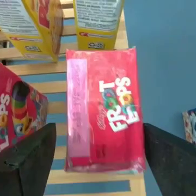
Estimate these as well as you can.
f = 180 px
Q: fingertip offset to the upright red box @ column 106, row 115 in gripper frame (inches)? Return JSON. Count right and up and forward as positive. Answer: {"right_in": 0.1, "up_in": 0.6, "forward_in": -0.4}
